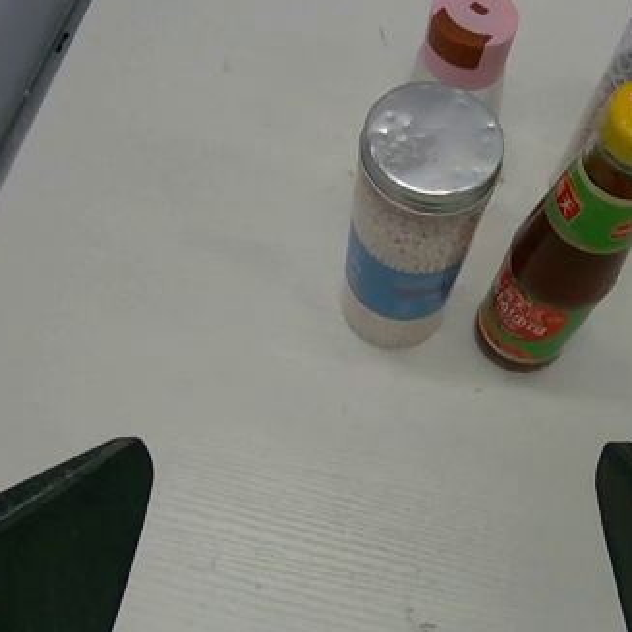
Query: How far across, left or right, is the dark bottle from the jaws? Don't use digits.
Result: Right by seventy-five millimetres.
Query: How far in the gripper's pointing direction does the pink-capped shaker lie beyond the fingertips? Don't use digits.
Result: Two hundred ninety millimetres.
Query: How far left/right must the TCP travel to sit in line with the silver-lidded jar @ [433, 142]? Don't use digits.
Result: Right by eighteen millimetres.
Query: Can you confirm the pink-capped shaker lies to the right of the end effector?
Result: Yes.
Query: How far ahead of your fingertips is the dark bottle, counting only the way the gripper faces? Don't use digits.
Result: One hundred fifty-six millimetres.
